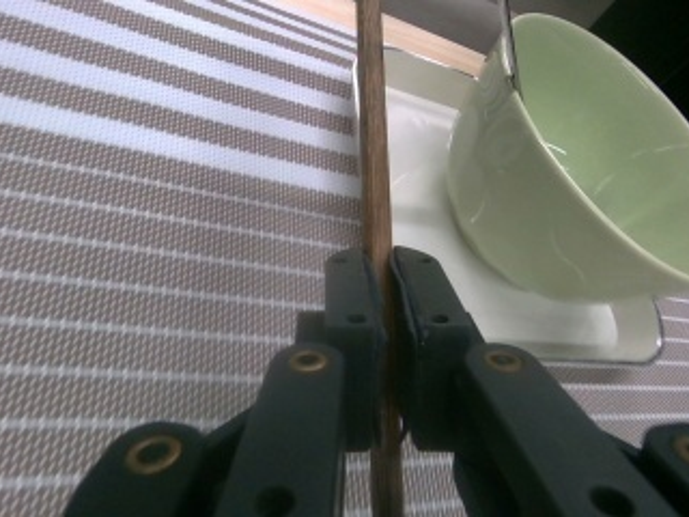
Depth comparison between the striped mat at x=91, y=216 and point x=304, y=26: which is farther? point x=304, y=26
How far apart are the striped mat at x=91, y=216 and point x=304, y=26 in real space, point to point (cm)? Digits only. 16.2
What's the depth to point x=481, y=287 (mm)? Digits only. 196
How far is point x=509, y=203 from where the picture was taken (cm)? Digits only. 16.1
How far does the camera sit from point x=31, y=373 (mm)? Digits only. 115
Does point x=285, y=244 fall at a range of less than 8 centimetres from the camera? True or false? false
